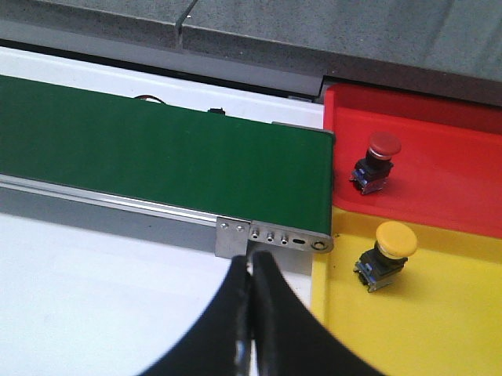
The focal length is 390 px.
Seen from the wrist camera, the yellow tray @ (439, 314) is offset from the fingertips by 187 mm to the right.
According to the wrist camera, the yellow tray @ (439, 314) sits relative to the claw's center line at 194 mm down.
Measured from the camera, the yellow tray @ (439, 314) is 391 mm away.
